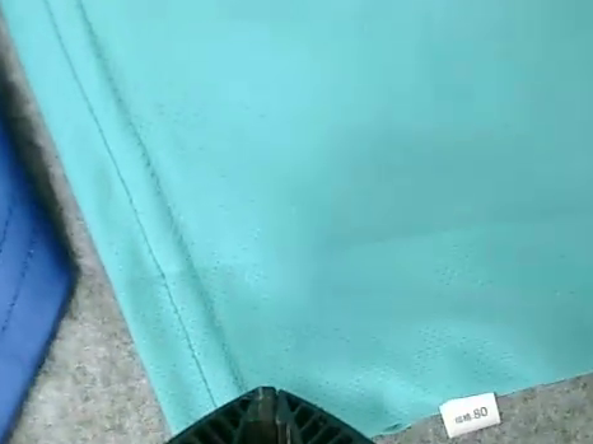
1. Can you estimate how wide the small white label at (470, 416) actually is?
roughly 1.5 cm
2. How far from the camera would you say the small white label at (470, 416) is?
The camera is 15.7 cm from the small white label at (470, 416).
